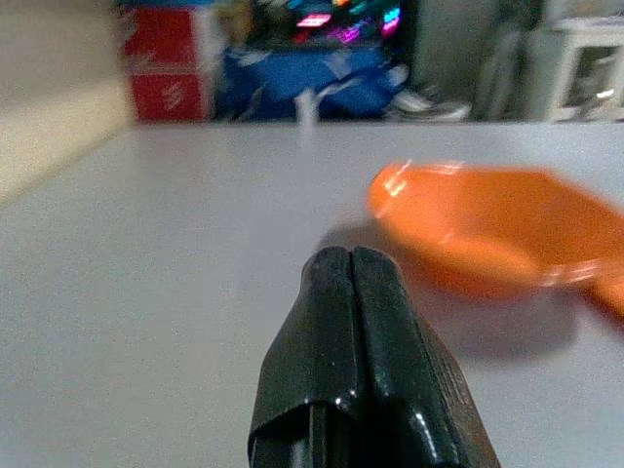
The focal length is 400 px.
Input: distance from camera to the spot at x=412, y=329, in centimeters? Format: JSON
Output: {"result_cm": 7}
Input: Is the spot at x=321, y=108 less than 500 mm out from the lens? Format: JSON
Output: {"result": false}
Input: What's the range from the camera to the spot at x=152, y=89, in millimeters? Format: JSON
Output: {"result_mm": 785}
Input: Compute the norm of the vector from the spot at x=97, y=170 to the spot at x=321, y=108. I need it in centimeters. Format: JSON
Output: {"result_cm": 44}
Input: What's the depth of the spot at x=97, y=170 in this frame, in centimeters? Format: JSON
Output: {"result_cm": 52}
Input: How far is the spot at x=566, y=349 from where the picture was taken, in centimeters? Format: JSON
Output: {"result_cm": 24}
